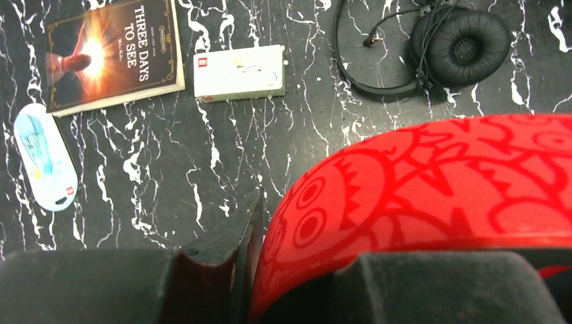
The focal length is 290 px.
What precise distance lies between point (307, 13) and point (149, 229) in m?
0.361

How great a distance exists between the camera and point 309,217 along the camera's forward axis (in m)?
0.066

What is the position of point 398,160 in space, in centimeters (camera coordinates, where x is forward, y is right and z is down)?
(6.0, 2.4, -0.1)

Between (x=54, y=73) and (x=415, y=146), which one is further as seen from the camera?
(x=54, y=73)

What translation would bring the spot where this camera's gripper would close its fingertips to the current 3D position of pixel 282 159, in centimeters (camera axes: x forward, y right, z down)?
(22.6, 0.4, -2.4)

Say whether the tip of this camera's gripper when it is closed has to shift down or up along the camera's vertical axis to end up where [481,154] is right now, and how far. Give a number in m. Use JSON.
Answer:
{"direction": "up", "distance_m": 0.019}

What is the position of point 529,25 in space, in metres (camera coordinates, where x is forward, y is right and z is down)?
(0.330, 0.285, -0.160)

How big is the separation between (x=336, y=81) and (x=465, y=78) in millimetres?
140

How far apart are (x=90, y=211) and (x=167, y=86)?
0.716 ft

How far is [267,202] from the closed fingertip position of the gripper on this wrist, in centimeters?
23.0

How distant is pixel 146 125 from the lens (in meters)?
0.410

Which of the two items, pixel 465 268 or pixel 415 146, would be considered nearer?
pixel 465 268

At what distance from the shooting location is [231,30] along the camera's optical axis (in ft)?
1.288

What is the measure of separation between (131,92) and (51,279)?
0.415 meters

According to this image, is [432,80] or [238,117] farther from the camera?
[238,117]

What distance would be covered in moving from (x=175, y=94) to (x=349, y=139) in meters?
0.244

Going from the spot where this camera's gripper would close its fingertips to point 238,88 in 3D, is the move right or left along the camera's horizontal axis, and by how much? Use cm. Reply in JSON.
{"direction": "left", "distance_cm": 4.9}

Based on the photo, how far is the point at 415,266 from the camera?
0.109 feet

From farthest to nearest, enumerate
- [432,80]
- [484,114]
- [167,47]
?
[167,47], [484,114], [432,80]

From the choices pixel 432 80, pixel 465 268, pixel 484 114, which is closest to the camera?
pixel 465 268

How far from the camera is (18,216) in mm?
444

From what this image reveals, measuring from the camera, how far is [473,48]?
0.922 ft

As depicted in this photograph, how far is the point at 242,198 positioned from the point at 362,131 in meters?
0.175

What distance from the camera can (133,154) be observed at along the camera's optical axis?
41.3cm

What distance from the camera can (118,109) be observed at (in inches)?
16.51

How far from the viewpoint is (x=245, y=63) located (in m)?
0.351

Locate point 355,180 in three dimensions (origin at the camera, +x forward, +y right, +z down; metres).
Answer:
(0.063, 0.016, 0.003)
